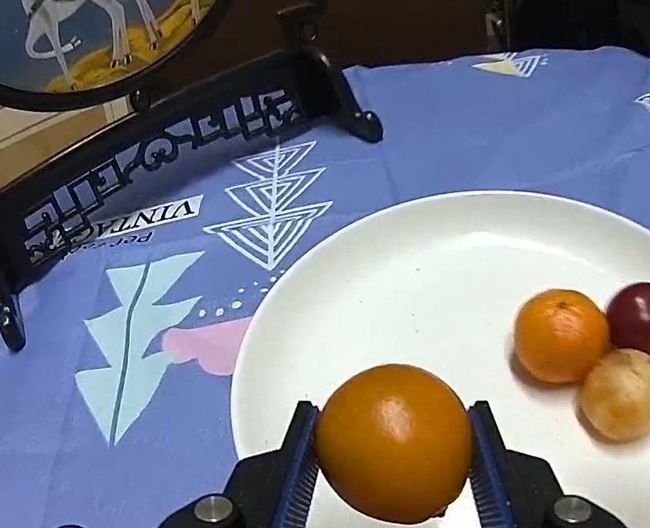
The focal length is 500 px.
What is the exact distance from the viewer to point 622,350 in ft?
0.628

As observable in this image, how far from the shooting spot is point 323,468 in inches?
4.17

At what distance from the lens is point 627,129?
0.390m

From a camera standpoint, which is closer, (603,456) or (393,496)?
(393,496)

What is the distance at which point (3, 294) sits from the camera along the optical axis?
0.345 metres

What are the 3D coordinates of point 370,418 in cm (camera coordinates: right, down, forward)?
(0.9, 3.2, 10.0)

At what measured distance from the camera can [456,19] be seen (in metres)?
1.047

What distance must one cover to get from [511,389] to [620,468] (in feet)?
0.221

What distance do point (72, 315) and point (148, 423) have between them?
14.4 cm

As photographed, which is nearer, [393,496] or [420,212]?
[393,496]

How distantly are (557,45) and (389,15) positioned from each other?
40.9cm

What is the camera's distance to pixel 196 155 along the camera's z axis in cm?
45.9

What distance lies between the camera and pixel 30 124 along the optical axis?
110.8cm

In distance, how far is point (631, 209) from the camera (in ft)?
1.024

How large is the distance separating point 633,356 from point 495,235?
0.427ft

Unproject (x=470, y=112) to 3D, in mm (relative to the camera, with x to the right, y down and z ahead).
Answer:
(145, -157, 475)

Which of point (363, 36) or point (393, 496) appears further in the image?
point (363, 36)

